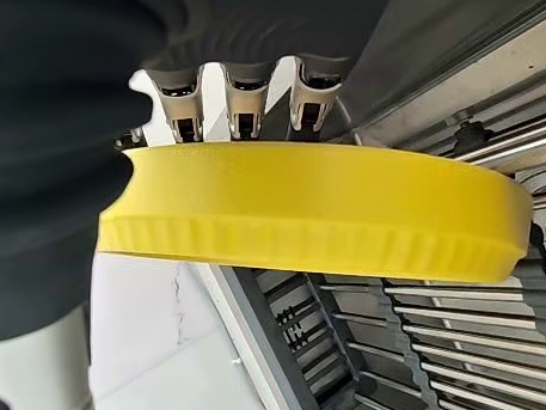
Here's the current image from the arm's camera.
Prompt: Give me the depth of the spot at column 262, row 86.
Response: approx. 13.3 cm

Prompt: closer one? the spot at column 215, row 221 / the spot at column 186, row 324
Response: the spot at column 215, row 221

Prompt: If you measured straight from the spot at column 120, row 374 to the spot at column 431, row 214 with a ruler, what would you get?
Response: approx. 45.5 cm

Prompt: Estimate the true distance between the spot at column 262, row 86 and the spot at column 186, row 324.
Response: approx. 41.3 cm

